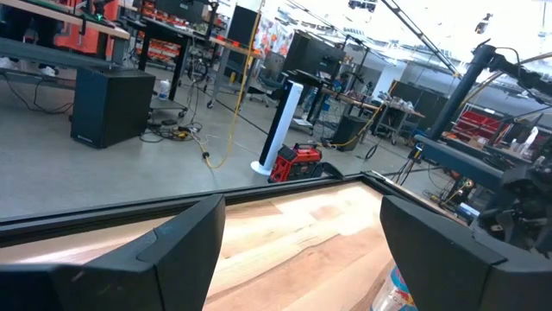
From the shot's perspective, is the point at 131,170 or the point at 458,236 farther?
the point at 131,170

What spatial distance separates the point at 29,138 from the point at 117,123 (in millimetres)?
536

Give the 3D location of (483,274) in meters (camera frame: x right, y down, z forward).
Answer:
(0.045, 0.026, 0.061)

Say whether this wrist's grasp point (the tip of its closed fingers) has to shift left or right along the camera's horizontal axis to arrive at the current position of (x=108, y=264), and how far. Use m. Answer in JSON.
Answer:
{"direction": "left", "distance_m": 0.045}

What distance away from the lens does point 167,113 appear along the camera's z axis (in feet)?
10.17

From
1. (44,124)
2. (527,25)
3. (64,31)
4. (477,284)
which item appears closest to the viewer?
(477,284)

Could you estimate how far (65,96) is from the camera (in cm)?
270.8

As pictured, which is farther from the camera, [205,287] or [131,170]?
[131,170]

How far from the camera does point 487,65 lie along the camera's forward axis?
3.290 feet

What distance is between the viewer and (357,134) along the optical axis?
4.45m

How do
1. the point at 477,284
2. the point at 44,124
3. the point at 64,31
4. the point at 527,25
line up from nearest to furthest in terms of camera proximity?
the point at 477,284 < the point at 44,124 < the point at 64,31 < the point at 527,25

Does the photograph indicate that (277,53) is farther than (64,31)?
Yes

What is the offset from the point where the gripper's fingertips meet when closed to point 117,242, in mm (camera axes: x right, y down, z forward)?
(-185, 72, 192)

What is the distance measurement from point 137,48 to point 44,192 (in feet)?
7.95

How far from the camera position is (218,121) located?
3.67 metres

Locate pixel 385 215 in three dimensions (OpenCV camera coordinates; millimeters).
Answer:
(40, 21, 105)

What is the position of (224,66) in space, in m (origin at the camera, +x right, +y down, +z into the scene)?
(-0.689, -1.183, 3.578)

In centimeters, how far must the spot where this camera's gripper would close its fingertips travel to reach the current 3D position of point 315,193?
50.9

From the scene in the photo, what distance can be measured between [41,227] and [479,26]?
549.4cm

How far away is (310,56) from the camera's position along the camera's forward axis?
377.0 centimetres

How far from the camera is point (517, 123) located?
342.6 cm

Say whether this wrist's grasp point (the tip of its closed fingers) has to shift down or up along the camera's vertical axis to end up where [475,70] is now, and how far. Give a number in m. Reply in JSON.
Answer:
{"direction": "up", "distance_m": 0.342}

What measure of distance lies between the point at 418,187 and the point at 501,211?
11.617 feet

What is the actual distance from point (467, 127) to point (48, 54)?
496.1 cm

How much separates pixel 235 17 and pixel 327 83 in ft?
5.10

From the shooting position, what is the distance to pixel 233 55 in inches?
160.68

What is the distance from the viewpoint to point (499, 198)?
493mm
